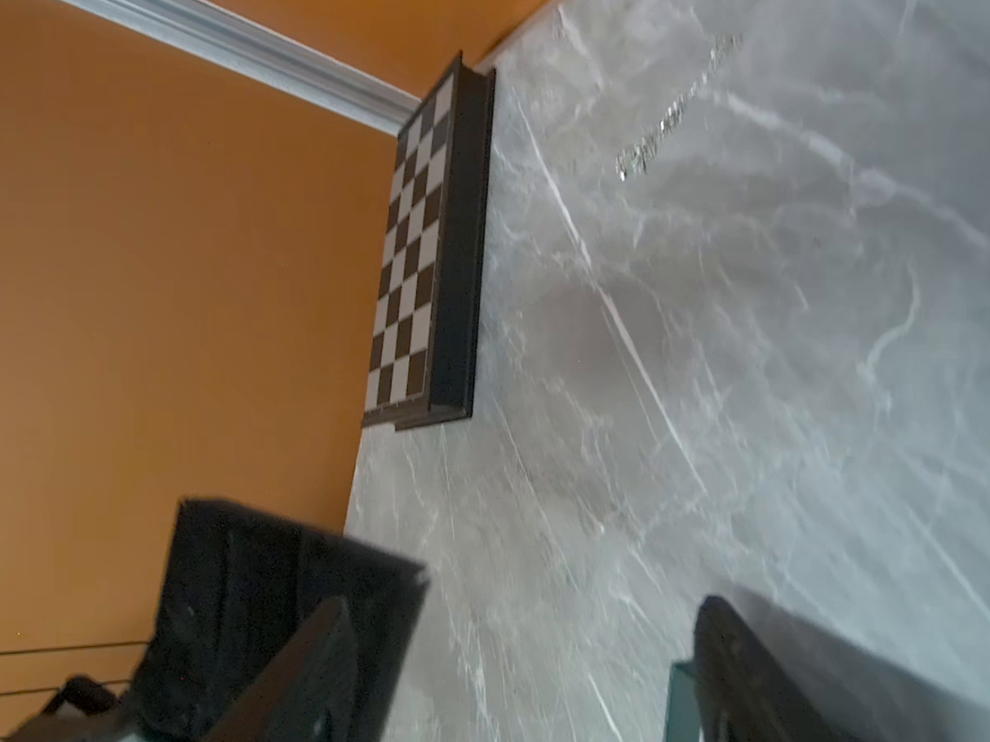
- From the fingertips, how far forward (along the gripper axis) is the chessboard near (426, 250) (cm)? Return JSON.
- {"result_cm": 39.3}
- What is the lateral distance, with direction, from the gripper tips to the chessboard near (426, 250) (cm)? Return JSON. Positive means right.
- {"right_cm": -8.8}
